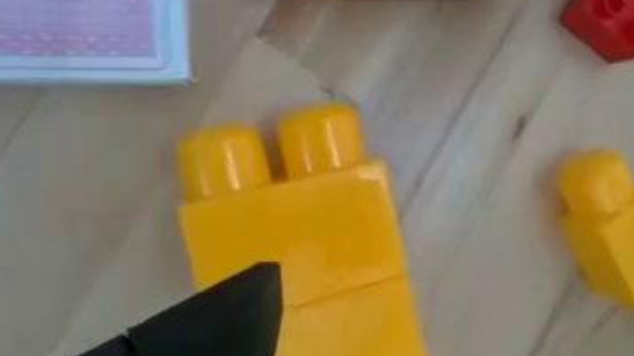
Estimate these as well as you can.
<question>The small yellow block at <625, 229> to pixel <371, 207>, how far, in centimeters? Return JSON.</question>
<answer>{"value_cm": 9.7}</answer>
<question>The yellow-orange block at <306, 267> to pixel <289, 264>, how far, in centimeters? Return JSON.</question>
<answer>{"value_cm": 0.5}</answer>
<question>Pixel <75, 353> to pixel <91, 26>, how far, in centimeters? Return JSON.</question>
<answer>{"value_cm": 10.3}</answer>
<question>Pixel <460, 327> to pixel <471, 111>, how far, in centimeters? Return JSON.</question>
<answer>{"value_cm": 8.4}</answer>
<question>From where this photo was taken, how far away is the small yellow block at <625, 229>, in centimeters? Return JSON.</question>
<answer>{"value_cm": 20.0}</answer>
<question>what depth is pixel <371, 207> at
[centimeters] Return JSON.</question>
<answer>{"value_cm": 18.3}</answer>
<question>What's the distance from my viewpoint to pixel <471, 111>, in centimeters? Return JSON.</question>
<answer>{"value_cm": 22.0}</answer>
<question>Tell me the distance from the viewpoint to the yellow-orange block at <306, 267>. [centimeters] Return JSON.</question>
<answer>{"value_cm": 18.0}</answer>
